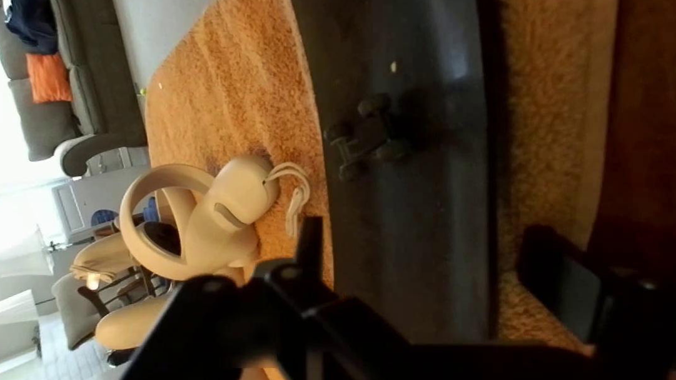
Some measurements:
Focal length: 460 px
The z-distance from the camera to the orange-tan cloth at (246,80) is 31 centimetres.
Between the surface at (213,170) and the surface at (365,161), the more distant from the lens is the surface at (213,170).
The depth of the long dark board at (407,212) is 20 centimetres.
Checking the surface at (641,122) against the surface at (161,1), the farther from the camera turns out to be the surface at (161,1).
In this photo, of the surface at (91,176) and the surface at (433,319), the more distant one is the surface at (91,176).
